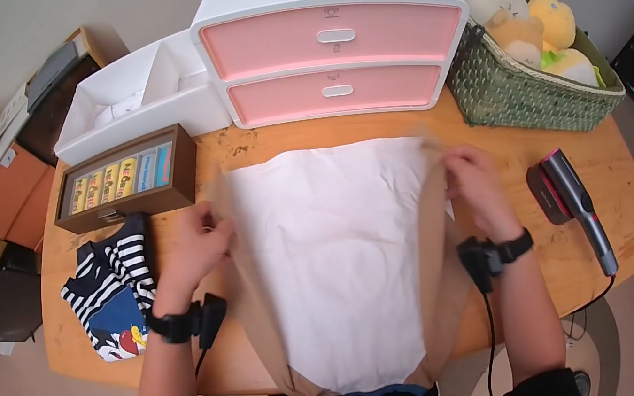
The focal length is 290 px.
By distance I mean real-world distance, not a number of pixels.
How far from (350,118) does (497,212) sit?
0.295 m

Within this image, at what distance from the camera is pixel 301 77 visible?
0.403 metres

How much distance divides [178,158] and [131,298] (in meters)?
0.225

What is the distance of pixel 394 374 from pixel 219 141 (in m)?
0.465

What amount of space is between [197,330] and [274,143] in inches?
12.19

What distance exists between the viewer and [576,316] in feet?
2.837

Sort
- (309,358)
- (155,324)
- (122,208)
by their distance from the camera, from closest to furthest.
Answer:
(155,324) < (309,358) < (122,208)

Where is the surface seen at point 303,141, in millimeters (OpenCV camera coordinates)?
(-21, -92, 464)

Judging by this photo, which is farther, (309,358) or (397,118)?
(397,118)

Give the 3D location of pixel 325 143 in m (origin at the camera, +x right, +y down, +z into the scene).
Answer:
(0.014, -0.087, 0.460)

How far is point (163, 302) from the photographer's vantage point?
0.858 ft

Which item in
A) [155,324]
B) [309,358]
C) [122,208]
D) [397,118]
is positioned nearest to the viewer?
[155,324]

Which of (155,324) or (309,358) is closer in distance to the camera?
(155,324)

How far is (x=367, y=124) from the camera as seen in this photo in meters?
0.480

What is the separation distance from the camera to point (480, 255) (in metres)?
0.290

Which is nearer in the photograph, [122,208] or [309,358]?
[309,358]

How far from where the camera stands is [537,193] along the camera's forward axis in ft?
1.297

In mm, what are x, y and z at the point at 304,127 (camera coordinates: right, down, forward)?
(-22, -121, 483)

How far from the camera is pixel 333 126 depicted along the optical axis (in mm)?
480

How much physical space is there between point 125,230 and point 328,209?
0.336m

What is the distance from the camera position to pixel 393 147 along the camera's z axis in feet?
1.470

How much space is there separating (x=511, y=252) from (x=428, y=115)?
29.8 centimetres

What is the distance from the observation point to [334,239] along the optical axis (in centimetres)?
39.7
